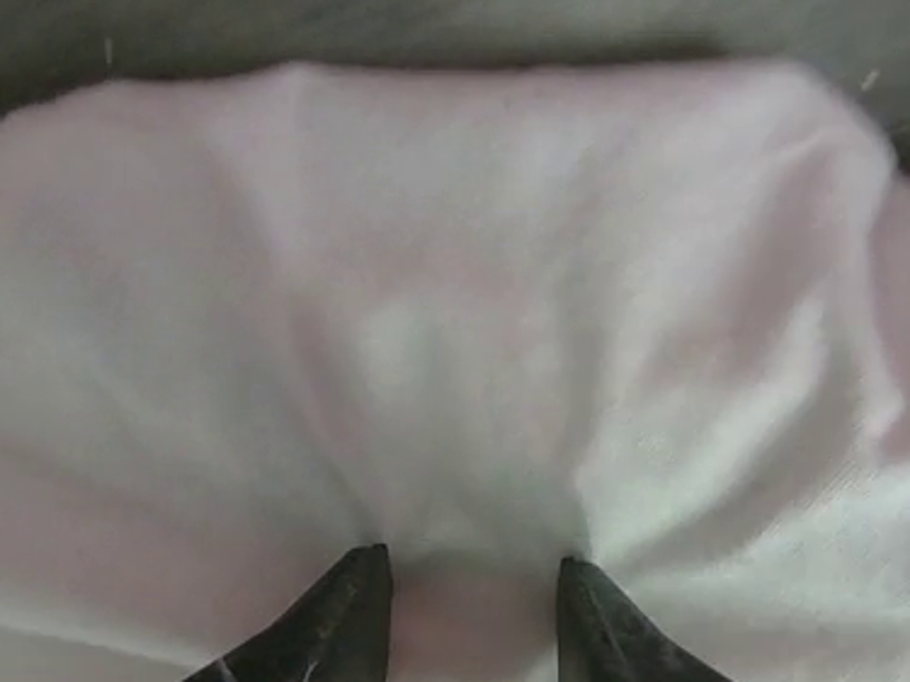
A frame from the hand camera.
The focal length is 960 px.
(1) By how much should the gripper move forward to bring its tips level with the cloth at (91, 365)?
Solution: roughly 11 mm
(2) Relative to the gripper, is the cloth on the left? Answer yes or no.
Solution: yes
